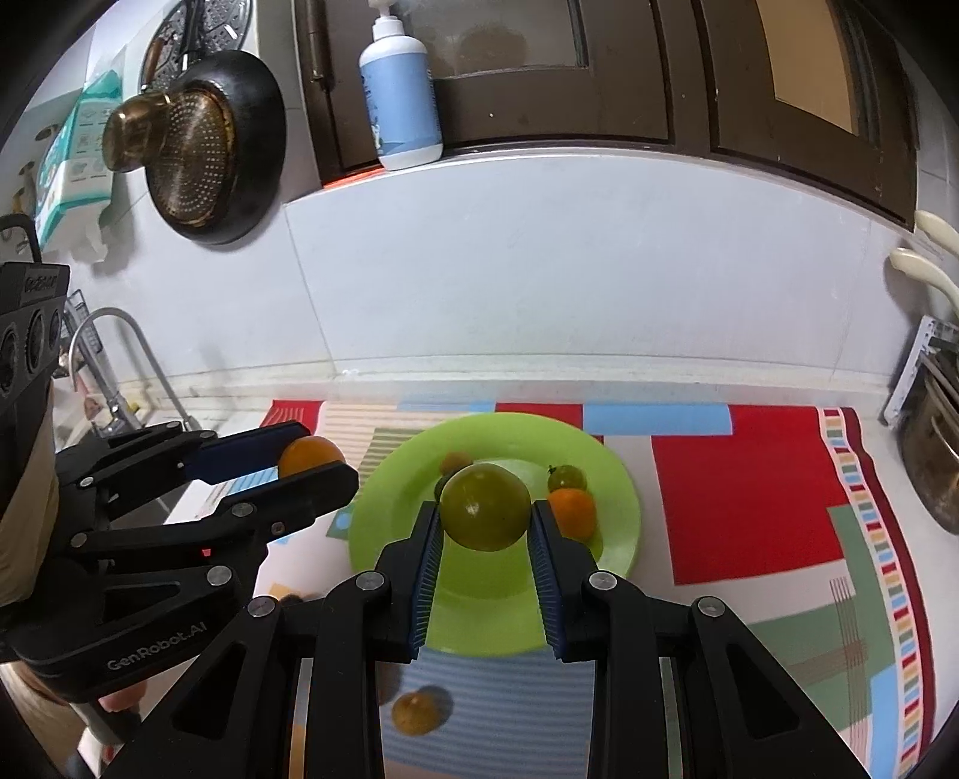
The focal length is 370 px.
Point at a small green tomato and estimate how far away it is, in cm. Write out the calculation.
Location: (567, 478)
Edge pixels: (548, 479), (585, 476)
Span in the image = √((585 − 548)² + (479 − 476)²) = 37 px
Physical span ≈ 2.9 cm
Distance from the camera = focal length × physical span ÷ span in the image = 370 × 2.9 ÷ 37 = 29.0 cm
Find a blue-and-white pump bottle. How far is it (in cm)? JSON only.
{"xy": [399, 102], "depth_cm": 21.7}
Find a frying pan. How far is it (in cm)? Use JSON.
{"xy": [222, 150], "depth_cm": 20.0}
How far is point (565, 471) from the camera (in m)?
0.27
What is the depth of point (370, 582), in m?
0.07
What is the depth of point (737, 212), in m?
0.22
